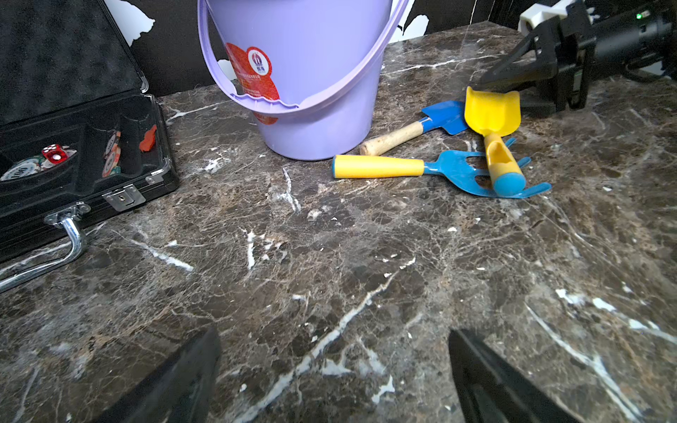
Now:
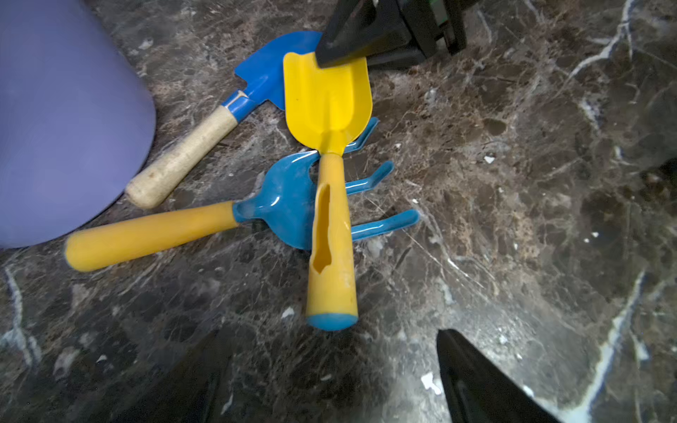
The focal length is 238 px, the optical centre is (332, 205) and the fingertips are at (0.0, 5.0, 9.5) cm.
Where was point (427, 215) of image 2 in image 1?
[556, 207]
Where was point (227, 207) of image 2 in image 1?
[421, 162]
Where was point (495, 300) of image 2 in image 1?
[618, 266]
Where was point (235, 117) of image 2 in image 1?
[423, 129]
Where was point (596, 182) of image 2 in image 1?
out of view
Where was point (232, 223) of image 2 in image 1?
[421, 173]
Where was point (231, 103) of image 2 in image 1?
[423, 121]
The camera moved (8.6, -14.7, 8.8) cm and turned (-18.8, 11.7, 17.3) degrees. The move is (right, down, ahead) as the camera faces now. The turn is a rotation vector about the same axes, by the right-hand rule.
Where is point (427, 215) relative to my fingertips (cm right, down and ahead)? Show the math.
Same point in image 1: (556, 207)
Lens distortion: small
With the camera's turn undone = (556, 207) rotated by (18.8, -11.7, -17.3) degrees = (474, 76)
Disparity in y = 76 - 215 = -139 px
Pixels from centre = 76 - 205 = -129 px
Depth = (focal length * move down - pixels from centre * move ahead) / disparity = (238 * (-14.7) - (-129) * 8.8) / (-139) = (-3498.6 - (-1135.2)) / (-139) = -2363.4 / (-139) = 17.0 cm
Right of the camera = (x - centre x) * depth / focal length = (427 - 332) * 17.0 / 238 = 6.8 cm
Down from the camera = (y - centre y) * depth / focal length = (215 - 205) * 17.0 / 238 = 0.7 cm
From the fingertips = (right, down, depth) - fingertips = (6.8, 0.7, 17.0) - (0.0, 5.0, 9.5) = (6.8, -4.3, 7.5) cm
Would closing now pinch that exact spot? no
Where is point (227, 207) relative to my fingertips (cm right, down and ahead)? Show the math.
Same point in image 1: (421, 162)
Lens distortion: small
With the camera's turn undone = (421, 162) rotated by (18.8, -11.7, -17.3) degrees = (347, 58)
Disparity in y = 58 - 207 = -149 px
Pixels from centre = 58 - 205 = -147 px
Depth = (focal length * move down - pixels from centre * move ahead) / disparity = (238 * (-14.7) - (-147) * 8.8) / (-149) = (-3498.6 - (-1293.6)) / (-149) = -2205 / (-149) = 14.8 cm
Right of the camera = (x - centre x) * depth / focal length = (227 - 332) * 14.8 / 238 = -6.5 cm
Down from the camera = (y - centre y) * depth / focal length = (207 - 205) * 14.8 / 238 = 0.1 cm
From the fingertips = (right, down, depth) - fingertips = (-6.5, 0.1, 14.8) - (0.0, 5.0, 9.5) = (-6.5, -4.9, 5.3) cm
Would closing now pinch that exact spot? no
